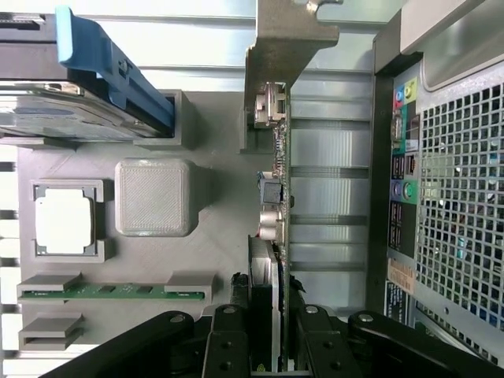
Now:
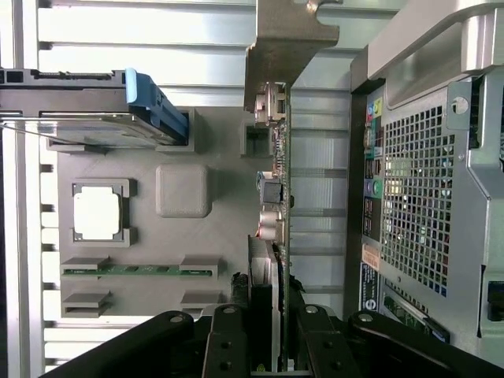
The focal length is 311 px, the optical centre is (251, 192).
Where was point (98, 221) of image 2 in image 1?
[66, 231]
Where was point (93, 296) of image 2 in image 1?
[60, 322]
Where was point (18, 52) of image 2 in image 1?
out of view
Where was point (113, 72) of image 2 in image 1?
[43, 17]
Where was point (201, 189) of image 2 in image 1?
[181, 196]
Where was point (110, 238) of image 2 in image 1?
[81, 251]
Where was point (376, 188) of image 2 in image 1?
[408, 191]
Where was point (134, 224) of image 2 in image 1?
[110, 235]
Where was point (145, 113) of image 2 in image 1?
[98, 85]
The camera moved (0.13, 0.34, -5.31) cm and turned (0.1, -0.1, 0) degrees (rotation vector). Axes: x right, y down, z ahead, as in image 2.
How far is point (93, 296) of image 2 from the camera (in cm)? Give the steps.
In image 1: (60, 322)
Lens distortion: small
Without the rotation = (60, 322) rotated by (-0.1, 0.1, 0) degrees = (61, 322)
Disparity in x = 61 - 93 = -32 px
Pixels from centre = 61 - 251 = -190 px
Depth = (focal length * move right - pixels from centre * move ahead) / disparity = (311 * 0.13 - (-190) * (-5.31)) / (-32) = (40.43 - 1008.9) / (-32) = -968.47 / (-32) = 30.3 cm
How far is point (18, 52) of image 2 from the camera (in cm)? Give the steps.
In image 1: out of view, so can't triangulate
Depth ≈ 30.1 cm
